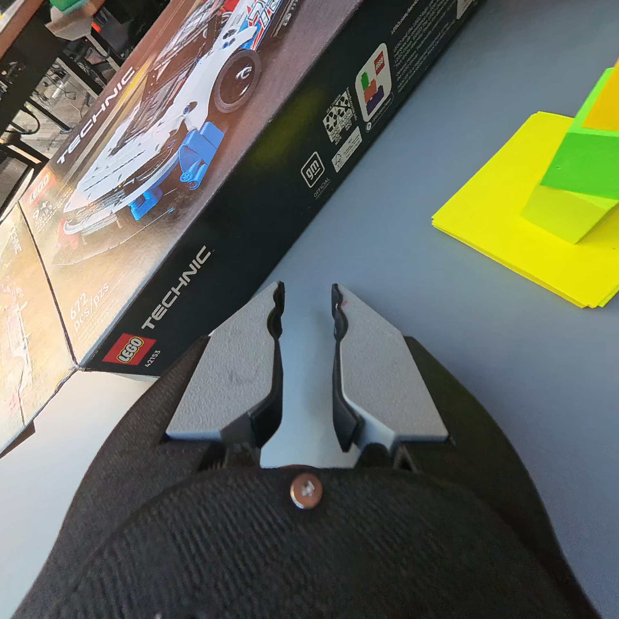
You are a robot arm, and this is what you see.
**Depth reading at the glossy cardboard box seen at column 187, row 201? Roughly is fine.**
The glossy cardboard box seen at column 187, row 201 sits about 14cm away.

**Depth reading at the smooth grey table seen at column 435, row 335? Roughly is fine.**
The smooth grey table seen at column 435, row 335 sits about 13cm away.

**Depth reading at the point at column 311, row 430? Roughly is fine.**
The point at column 311, row 430 sits about 15cm away.

